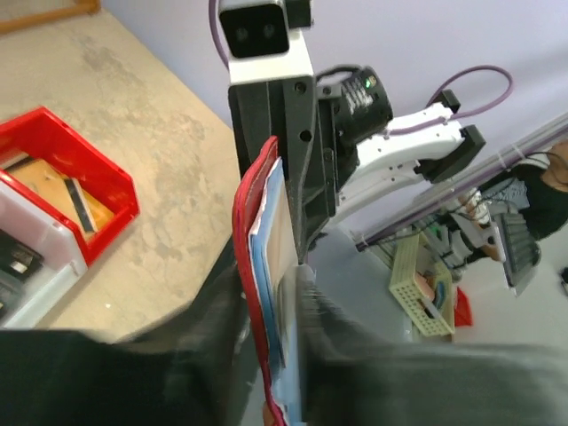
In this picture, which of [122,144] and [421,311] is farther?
[421,311]

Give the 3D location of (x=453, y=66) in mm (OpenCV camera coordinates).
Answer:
(337, -305, 695)

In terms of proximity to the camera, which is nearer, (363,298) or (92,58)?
(92,58)

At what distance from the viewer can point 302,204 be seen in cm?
21.5

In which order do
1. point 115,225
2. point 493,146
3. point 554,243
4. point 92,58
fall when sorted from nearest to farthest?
point 115,225
point 92,58
point 493,146
point 554,243

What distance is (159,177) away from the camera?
0.62m

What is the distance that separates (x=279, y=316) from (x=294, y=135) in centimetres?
12.8

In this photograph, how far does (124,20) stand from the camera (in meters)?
0.79

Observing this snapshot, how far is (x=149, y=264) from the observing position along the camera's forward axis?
0.52 meters

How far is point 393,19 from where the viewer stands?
670 millimetres

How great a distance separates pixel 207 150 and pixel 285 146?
566 mm

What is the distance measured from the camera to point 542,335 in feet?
8.56

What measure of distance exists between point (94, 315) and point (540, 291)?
338.6cm

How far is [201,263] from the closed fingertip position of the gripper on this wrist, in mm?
469

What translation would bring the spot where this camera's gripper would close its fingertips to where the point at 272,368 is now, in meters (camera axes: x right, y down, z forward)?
(0.003, 0.030, -0.024)

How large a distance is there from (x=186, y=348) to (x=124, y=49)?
0.83 meters

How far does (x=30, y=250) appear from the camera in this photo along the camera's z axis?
0.41 metres

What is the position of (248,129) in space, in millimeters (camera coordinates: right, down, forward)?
(-26, -56, 223)

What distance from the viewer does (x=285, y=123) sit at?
223 millimetres

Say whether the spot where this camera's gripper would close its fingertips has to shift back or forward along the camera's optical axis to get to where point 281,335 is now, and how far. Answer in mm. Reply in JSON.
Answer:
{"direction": "back", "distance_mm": 26}

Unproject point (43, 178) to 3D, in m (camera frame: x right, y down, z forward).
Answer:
(-0.330, -0.050, 0.460)

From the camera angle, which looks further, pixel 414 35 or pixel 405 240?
pixel 405 240

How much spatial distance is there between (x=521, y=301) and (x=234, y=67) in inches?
135.62

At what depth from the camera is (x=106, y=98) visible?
62.5cm

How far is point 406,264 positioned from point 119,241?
79.4 centimetres

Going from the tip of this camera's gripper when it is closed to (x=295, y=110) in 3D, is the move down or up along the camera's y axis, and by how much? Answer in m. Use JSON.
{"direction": "up", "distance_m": 0.092}

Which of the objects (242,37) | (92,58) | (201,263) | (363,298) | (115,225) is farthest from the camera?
(363,298)
